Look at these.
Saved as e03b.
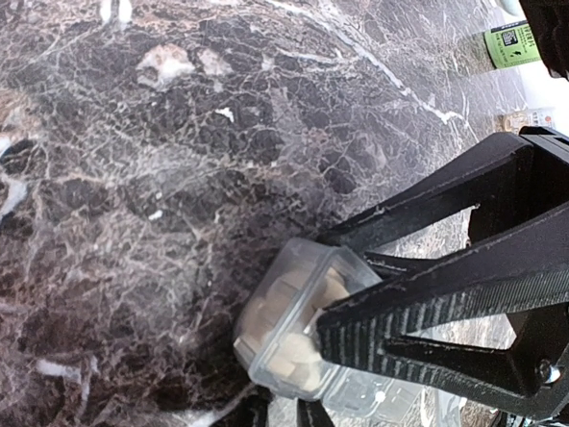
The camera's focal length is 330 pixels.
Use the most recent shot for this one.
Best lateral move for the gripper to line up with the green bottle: right.
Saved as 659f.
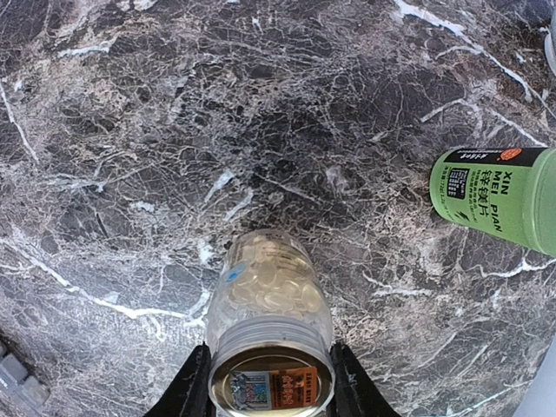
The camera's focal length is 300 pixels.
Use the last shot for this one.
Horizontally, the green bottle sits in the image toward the right.
